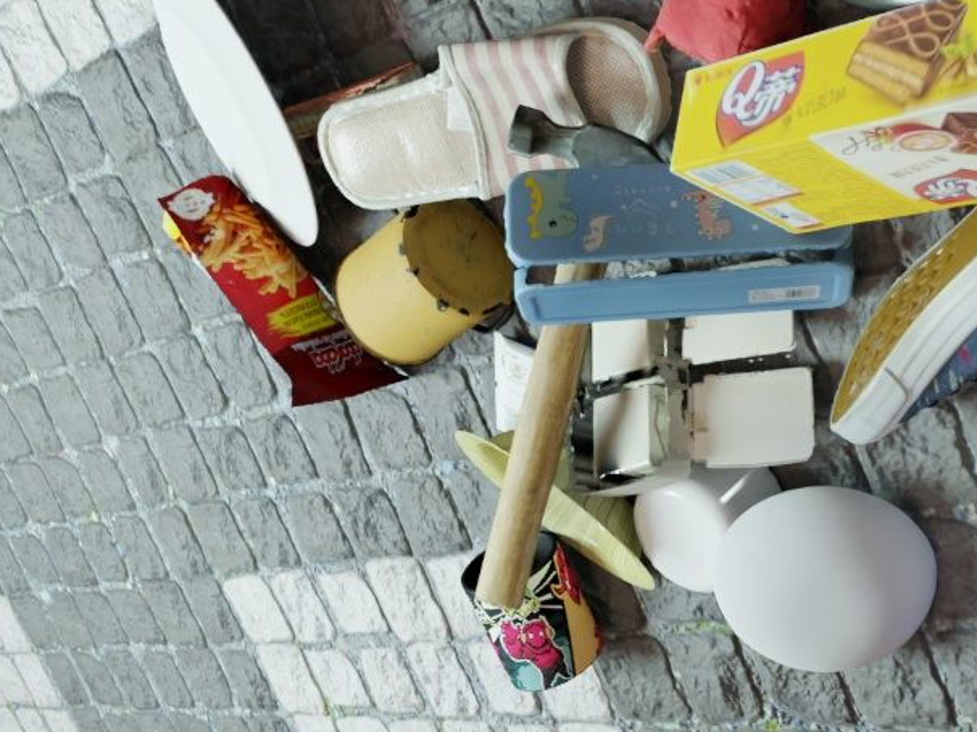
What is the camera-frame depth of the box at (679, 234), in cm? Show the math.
Edge pixels: (507, 249), (851, 229)
Physical size across the line of sight ≈ 21.2 cm
Size in pixels = √((851 - 507)² + (249 - 229)²) = 345 px
Focal length ≈ 1480 px
Distance from the camera = focal length × physical size / size in pixels = 1480 × 21.2 / 345 = 90.9 cm
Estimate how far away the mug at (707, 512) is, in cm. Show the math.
Edge pixels: (637, 496), (771, 496)
Physical size across the line of sight ≈ 9.3 cm
Size in pixels = 771 - 637 = 134 px
Distance from the camera = focal length × physical size / size in pixels = 1480 × 9.3 / 134 = 102.7 cm
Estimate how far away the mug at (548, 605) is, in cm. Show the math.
Edge pixels: (482, 553), (544, 690)
Physical size across the line of sight ≈ 12.1 cm
Size in pixels = √((544 - 482)² + (690 - 553)²) = 150 px
Distance from the camera = focal length × physical size / size in pixels = 1480 × 12.1 / 150 = 119.4 cm
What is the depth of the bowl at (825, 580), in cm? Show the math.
Edge pixels: (713, 578), (937, 578)
Physical size across the line of sight ≈ 14.7 cm
Size in pixels = 937 - 713 = 224 px
Distance from the camera = focal length × physical size / size in pixels = 1480 × 14.7 / 224 = 97.1 cm
